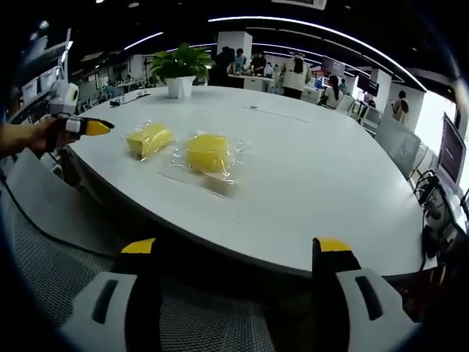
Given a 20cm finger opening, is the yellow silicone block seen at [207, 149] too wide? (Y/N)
N

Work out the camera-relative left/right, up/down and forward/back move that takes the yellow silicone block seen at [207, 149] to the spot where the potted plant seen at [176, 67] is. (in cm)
26.0 left, 51.2 up and 37.2 forward

